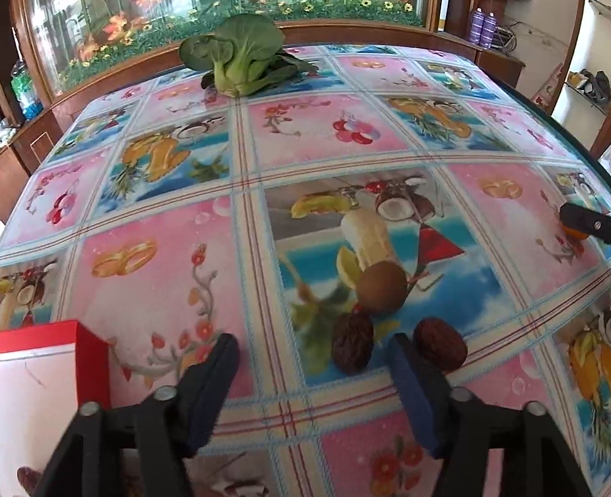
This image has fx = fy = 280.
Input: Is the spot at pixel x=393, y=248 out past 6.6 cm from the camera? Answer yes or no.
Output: yes
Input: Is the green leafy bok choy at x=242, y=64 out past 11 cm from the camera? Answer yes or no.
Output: yes
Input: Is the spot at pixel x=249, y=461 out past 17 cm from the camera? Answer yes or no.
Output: no
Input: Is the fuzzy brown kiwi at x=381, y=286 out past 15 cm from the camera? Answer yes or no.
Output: no
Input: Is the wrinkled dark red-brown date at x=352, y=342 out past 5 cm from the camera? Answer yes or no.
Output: yes
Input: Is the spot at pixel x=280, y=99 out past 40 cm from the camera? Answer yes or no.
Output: no
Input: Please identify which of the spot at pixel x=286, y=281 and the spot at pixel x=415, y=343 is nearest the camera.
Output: The nearer one is the spot at pixel x=415, y=343.
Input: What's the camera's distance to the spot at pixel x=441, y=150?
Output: Its depth is about 21.5 cm.
